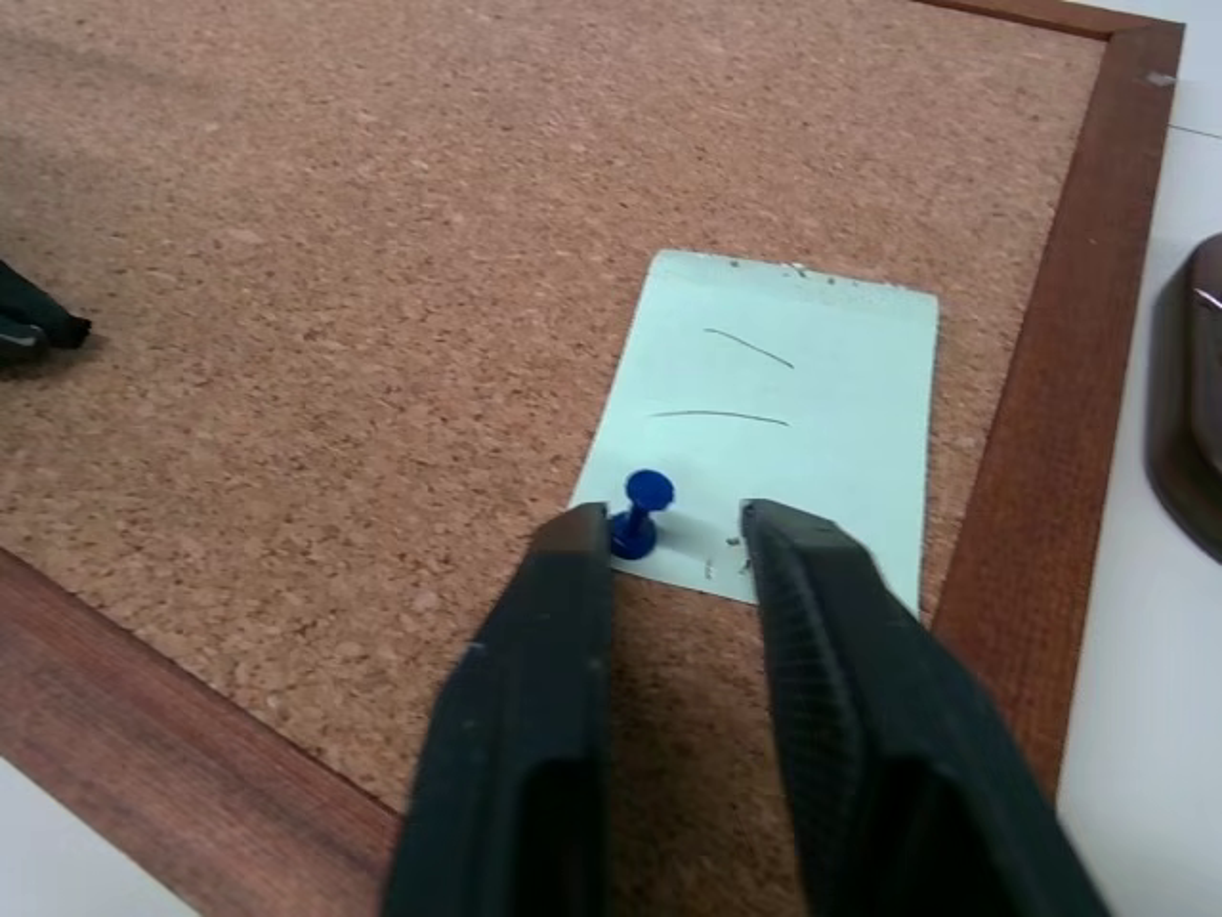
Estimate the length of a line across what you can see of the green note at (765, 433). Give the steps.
True size ≈ 5.1 cm
Opposite edges: (601, 413), (927, 453)
Size in the image = sqrt((927 - 601)^2 + (453 - 413)^2) = 328 px
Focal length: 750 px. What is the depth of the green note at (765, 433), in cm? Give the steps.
Distance from the camera = focal length * true size / size in the image = 750 * 5.1 / 328 = 11.7 cm
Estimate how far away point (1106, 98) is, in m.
0.18
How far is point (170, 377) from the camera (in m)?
0.12
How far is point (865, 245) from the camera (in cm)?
15.0
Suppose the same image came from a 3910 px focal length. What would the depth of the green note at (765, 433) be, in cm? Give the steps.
Distance from the camera = focal length * true size / size in the image = 3910 * 5.1 / 328 = 60.8 cm
